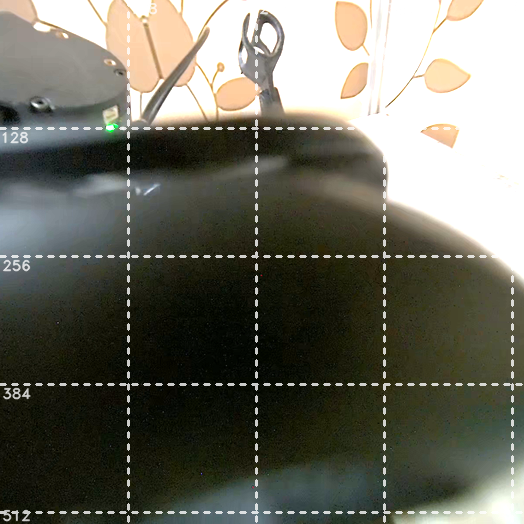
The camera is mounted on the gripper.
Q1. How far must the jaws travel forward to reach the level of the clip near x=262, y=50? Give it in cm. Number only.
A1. 25.4

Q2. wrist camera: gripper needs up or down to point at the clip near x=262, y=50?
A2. up

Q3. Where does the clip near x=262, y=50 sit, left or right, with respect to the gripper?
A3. left

